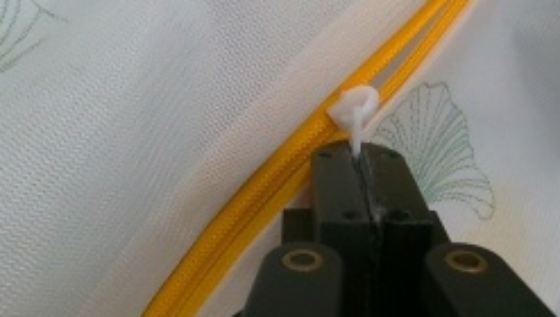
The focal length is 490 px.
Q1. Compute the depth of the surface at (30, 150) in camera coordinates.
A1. roughly 103 millimetres

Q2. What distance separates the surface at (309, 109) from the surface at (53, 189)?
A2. roughly 60 millimetres

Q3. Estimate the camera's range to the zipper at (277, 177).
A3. roughly 111 millimetres

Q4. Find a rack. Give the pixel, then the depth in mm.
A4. I don't see the rack anywhere in the frame.

